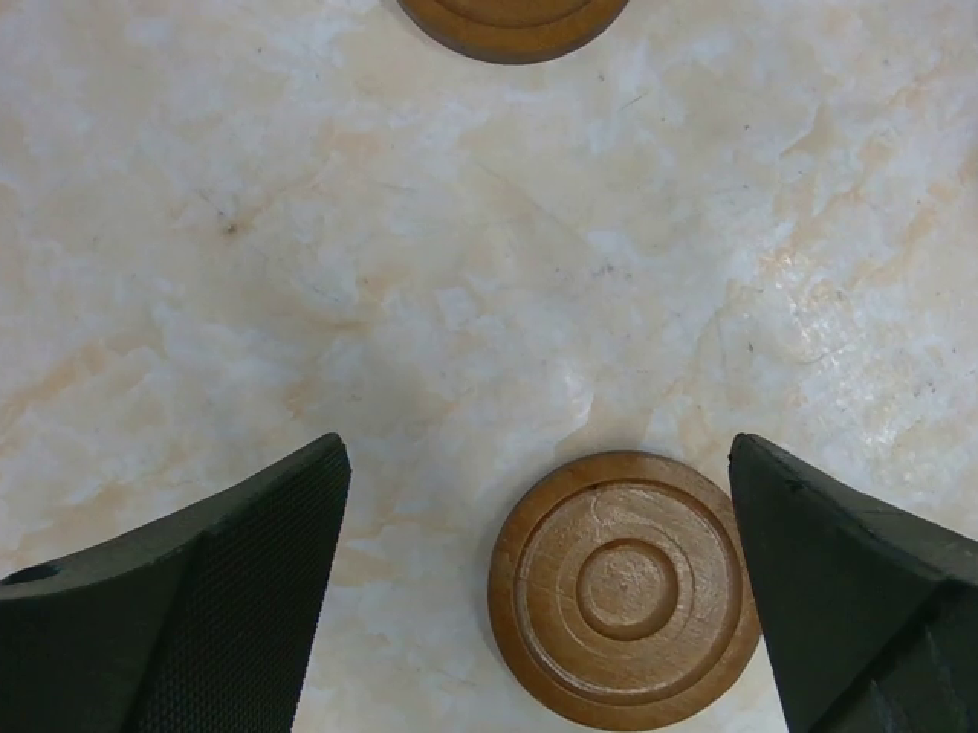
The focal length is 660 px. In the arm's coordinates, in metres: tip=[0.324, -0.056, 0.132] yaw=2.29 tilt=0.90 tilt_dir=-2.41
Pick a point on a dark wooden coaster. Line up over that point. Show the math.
Dark wooden coaster: pixel (506, 31)
Going straight down, the gripper lands at: (541, 425)
Offset right in the picture: about -0.014 m
Offset up in the picture: about 0.154 m
Picture right, in the arm's axes = (cos(yaw), sin(yaw)) = (cos(2.29), sin(2.29)) = (-0.659, 0.752)
Picture up, in the arm's axes = (-sin(yaw), cos(yaw)) = (-0.752, -0.659)
Move = offset right * picture right + offset up * picture up = -0.014 * (-0.659, 0.752) + 0.154 * (-0.752, -0.659) = (-0.107, -0.112) m
New position = tip + move = (0.324, -0.056) + (-0.107, -0.112) = (0.217, -0.168) m
Distance to move = sqrt((-0.107)^2 + (-0.112)^2) = 0.155 m
Lined up to begin with (within 0.02 m)? 0.155 >= 0.02, so no
